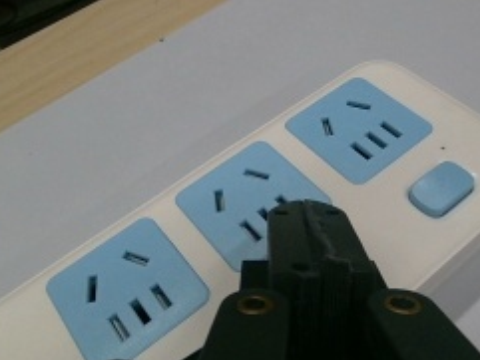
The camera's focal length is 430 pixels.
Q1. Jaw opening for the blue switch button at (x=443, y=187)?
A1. around 0.5 in

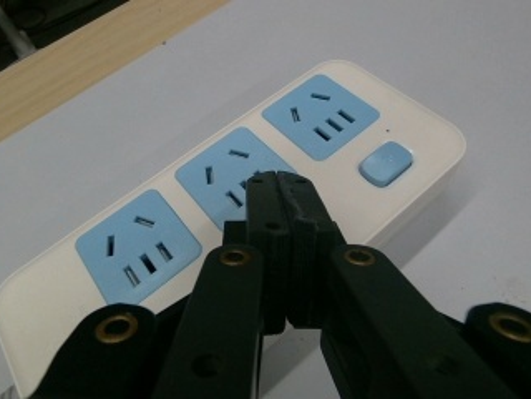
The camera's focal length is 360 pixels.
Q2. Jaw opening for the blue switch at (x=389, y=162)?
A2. around 0.5 in

